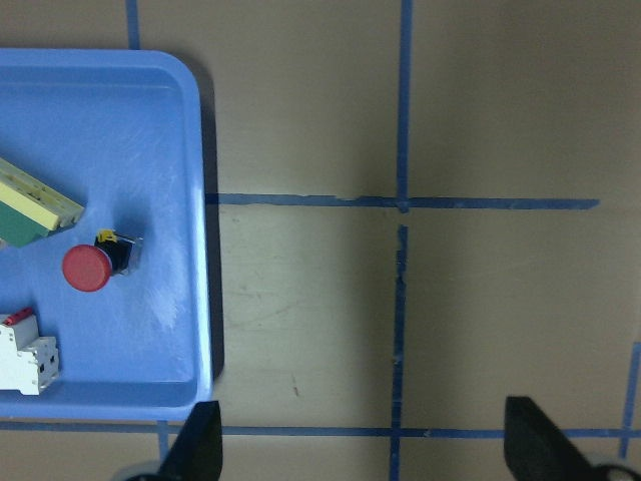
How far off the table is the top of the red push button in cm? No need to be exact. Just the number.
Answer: 8
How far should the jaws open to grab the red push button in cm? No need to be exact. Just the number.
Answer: 4
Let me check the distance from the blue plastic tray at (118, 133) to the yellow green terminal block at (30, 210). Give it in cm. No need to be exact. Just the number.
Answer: 10
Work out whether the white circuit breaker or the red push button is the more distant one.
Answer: white circuit breaker
